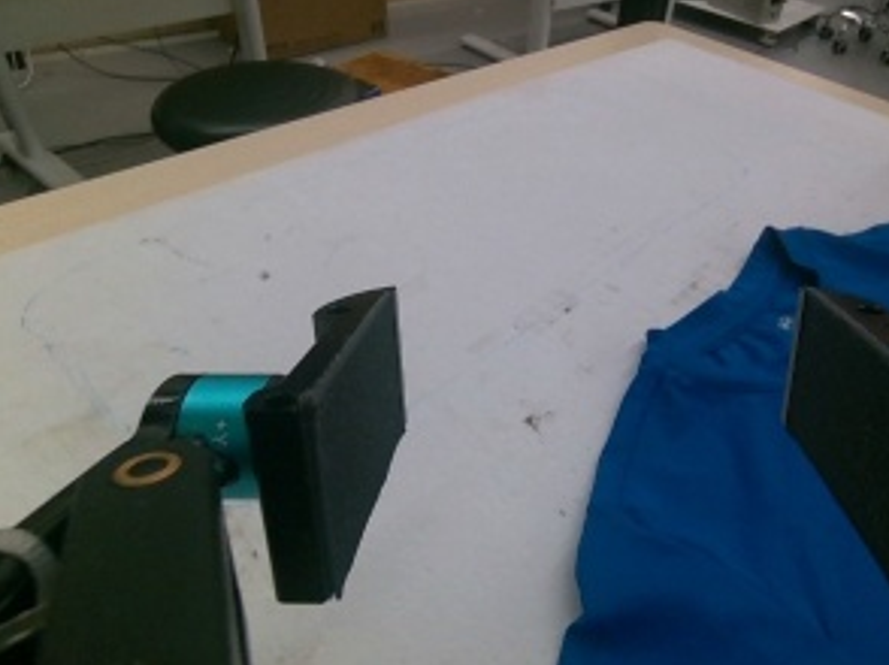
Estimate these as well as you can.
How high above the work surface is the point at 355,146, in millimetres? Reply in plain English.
Its height is 0 millimeters.
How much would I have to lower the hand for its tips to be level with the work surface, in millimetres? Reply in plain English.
The drop is 135 millimeters.
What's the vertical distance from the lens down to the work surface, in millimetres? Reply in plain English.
It's 209 millimeters up.
